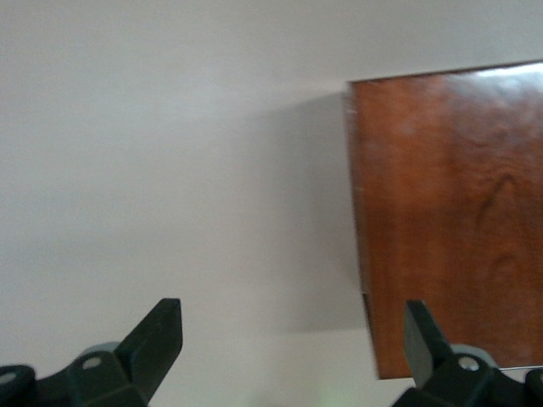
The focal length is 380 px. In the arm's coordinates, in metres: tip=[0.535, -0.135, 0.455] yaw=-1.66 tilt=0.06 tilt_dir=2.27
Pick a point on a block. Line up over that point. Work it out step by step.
Block: at (476, 162)
Where the gripper would land: (322, 177)
Error right in the image ≈ 0.168 m
Error up in the image ≈ 0.042 m
Image right, in the arm's axes = (cos(yaw), sin(yaw)) = (cos(-1.66), sin(-1.66)) = (-0.089, -0.996)
Image up, in the arm's axes = (-sin(yaw), cos(yaw)) = (0.996, -0.089)
Move = error right * image right + error up * image up = 0.168 * (-0.089, -0.996) + 0.042 * (0.996, -0.089) = (0.027, -0.171) m
Goal = tip + move = (0.535, -0.135) + (0.027, -0.171) = (0.562, -0.306) m
Distance to move = sqrt(0.027^2 + (-0.171)^2) = 0.173 m
Lined up already (within 0.02 m)? 0.173 >= 0.02, so no
